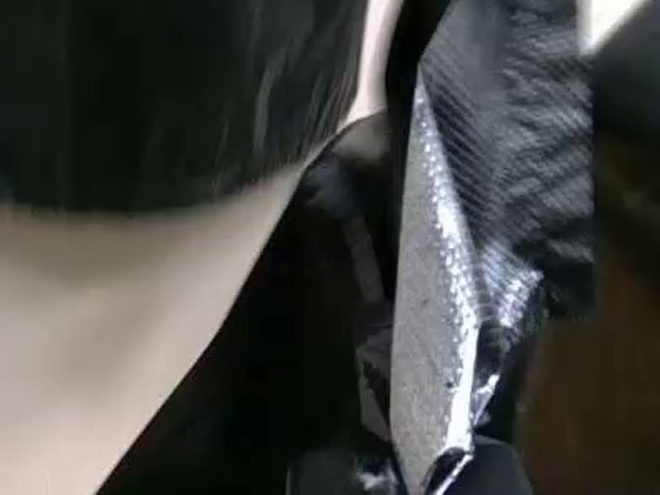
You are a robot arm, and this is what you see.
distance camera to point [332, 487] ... 12.5 cm
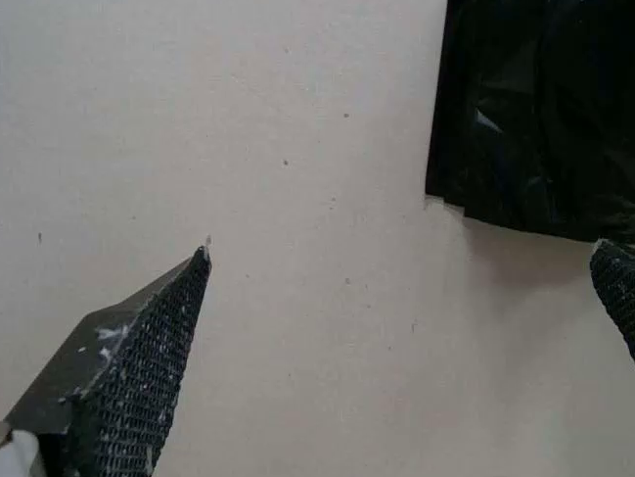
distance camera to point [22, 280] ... 55.3 cm
